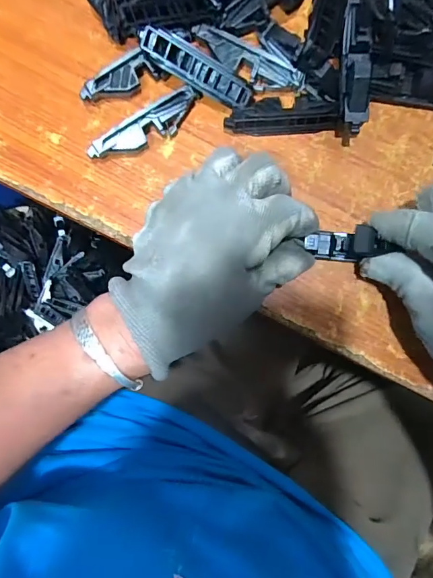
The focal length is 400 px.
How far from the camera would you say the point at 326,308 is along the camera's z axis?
0.282 meters

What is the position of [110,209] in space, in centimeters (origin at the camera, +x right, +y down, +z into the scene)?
(-7.4, -5.4, 28.7)

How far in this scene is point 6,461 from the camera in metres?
0.234

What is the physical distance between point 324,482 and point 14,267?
60.3 centimetres

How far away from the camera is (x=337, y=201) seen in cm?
28.9

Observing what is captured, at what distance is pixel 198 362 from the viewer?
0.364m

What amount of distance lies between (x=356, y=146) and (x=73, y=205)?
0.666 feet

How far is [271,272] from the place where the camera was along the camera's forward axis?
25.4 centimetres

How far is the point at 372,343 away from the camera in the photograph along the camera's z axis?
0.279m

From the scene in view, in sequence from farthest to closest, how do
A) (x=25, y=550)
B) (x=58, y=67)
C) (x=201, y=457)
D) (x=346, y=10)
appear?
1. (x=201, y=457)
2. (x=58, y=67)
3. (x=346, y=10)
4. (x=25, y=550)

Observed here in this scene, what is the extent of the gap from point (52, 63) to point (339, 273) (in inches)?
9.76

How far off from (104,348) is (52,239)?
54.0 cm

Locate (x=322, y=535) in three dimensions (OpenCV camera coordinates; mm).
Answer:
(91, 212, 325)

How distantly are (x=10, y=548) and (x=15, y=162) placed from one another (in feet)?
0.789

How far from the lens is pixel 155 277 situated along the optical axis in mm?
228

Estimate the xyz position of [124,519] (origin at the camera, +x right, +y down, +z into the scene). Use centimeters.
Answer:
(-5.8, 14.5, 24.2)

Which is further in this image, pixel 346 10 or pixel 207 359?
pixel 207 359

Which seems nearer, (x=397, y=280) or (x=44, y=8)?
(x=397, y=280)

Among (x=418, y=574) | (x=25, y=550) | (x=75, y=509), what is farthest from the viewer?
(x=418, y=574)

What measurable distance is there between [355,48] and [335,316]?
171 millimetres

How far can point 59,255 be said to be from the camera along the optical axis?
716mm

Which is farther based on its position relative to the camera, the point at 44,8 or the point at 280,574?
the point at 44,8

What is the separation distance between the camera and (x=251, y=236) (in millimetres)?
216
